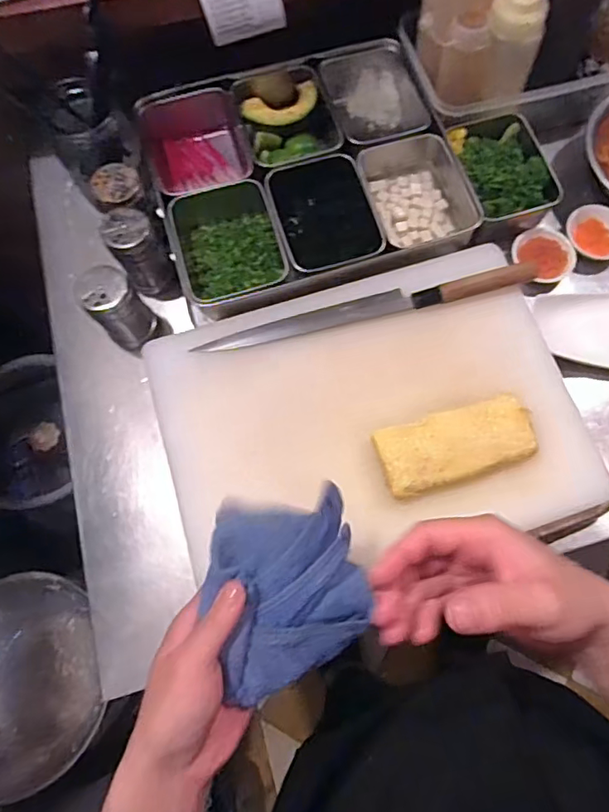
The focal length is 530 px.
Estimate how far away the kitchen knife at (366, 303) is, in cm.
55.5
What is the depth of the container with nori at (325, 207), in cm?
61.3
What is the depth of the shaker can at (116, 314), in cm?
54.9
